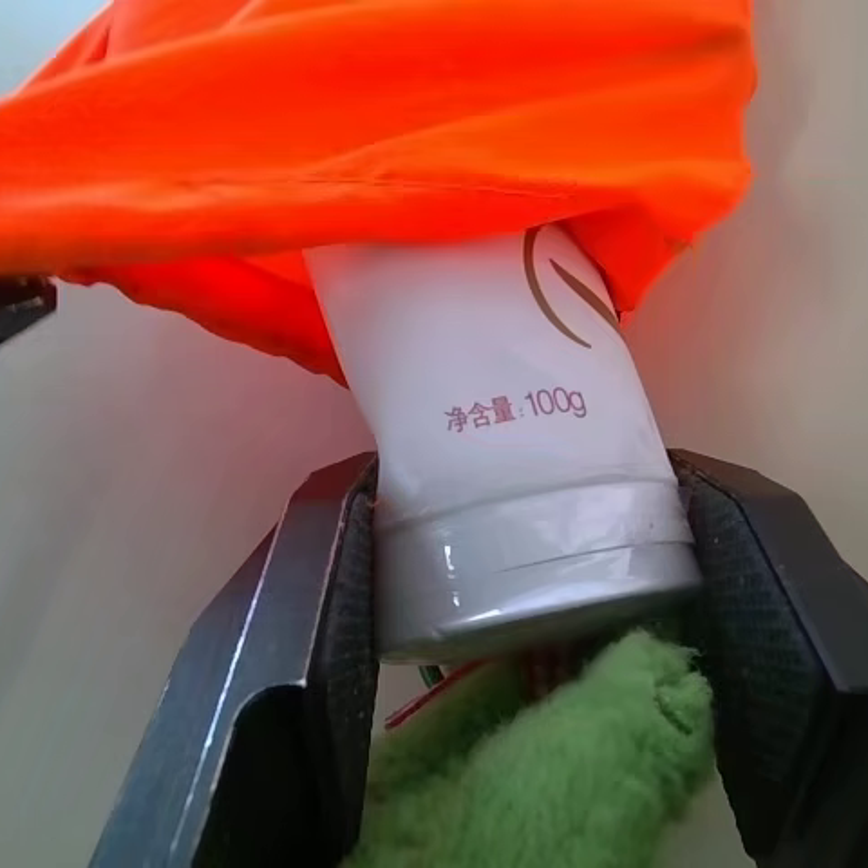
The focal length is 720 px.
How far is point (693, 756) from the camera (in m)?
0.07
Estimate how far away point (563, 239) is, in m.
0.10
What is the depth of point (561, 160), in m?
0.09
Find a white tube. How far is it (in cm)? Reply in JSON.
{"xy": [490, 434], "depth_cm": 8.1}
